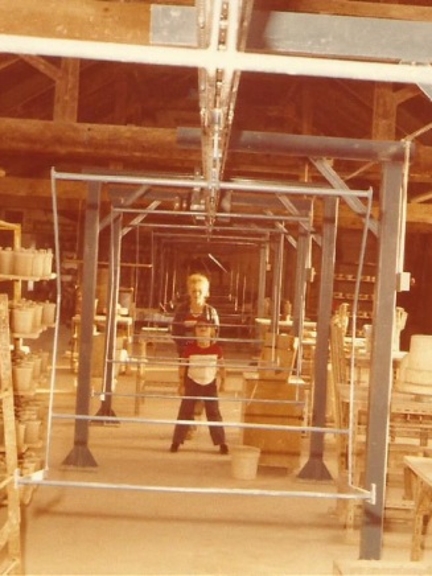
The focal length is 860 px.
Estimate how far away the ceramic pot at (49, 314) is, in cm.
729.7
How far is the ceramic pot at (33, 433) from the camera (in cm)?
657.8
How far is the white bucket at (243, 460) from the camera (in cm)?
748.4
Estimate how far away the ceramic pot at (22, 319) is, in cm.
657.4
